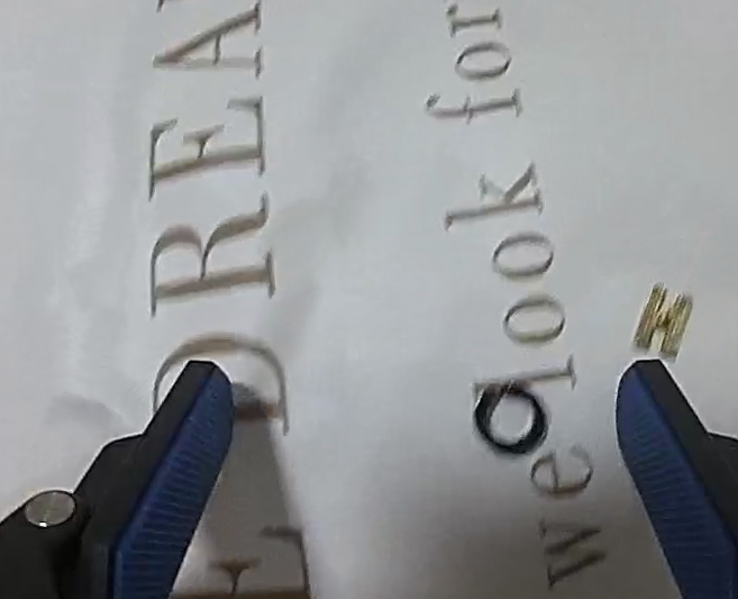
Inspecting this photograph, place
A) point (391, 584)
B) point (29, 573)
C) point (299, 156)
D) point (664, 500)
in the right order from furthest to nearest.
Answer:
point (299, 156) → point (391, 584) → point (664, 500) → point (29, 573)

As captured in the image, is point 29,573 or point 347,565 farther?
point 347,565

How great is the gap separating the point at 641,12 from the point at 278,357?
11.3 centimetres

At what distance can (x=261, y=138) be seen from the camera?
147 millimetres

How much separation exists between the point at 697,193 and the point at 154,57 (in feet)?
0.426

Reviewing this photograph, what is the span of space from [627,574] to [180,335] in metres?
0.100

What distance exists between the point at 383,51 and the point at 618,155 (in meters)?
0.057

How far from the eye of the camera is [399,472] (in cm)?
12.8

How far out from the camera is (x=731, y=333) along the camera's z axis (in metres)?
0.125

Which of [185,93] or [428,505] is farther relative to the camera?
[185,93]

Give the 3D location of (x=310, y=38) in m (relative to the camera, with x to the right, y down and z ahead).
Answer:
(-0.014, -0.060, 0.151)

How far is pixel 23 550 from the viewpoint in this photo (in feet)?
0.240

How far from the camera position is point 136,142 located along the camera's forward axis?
0.151 m

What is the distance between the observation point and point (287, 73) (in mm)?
150

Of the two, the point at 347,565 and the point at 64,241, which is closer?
the point at 347,565

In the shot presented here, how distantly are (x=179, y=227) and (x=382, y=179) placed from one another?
0.045 metres

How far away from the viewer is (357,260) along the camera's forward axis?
0.138m

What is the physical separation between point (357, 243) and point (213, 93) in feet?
0.165

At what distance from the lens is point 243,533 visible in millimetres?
129

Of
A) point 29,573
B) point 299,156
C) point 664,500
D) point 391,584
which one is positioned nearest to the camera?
point 29,573

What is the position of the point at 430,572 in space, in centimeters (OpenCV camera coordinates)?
(1.1, 5.2, 12.3)

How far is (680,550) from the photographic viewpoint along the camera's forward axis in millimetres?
87

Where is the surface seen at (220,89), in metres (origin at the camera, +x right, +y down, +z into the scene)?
(-0.035, -0.047, 0.151)
